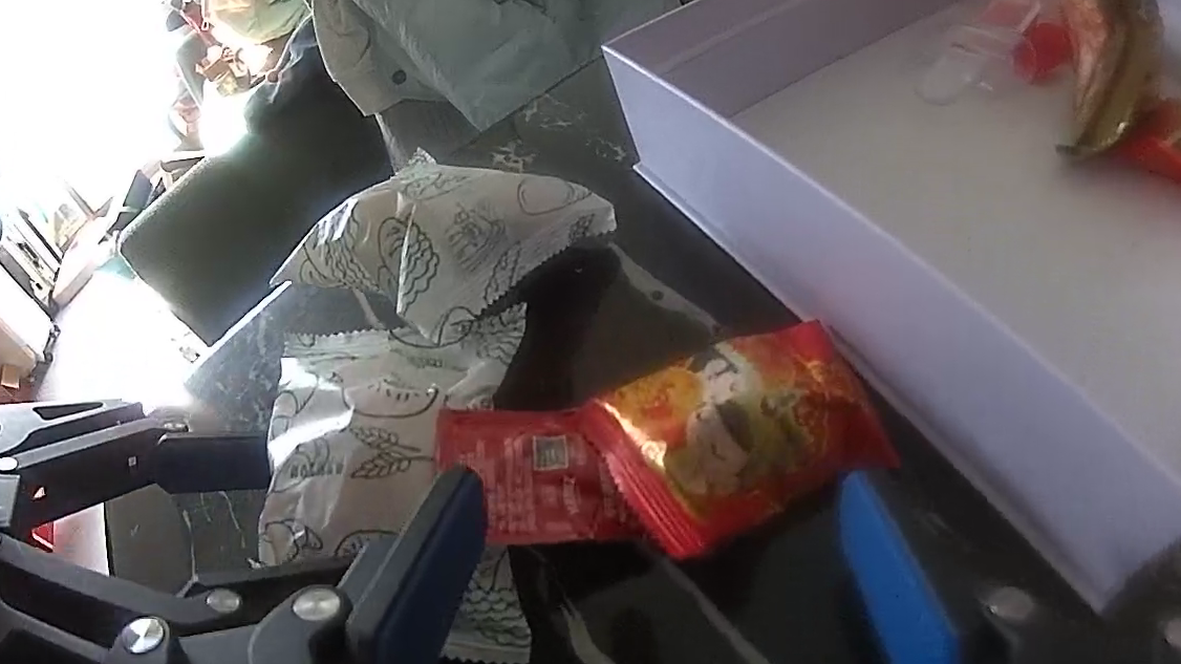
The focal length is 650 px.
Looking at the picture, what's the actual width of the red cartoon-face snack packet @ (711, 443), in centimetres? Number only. 4.4
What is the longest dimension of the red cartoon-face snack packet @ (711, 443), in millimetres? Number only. 64
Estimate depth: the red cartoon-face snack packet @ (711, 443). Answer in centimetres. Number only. 14.2
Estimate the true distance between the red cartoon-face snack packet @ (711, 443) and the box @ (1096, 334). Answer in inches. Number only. 4.7
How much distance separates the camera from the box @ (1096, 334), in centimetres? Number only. 15.8
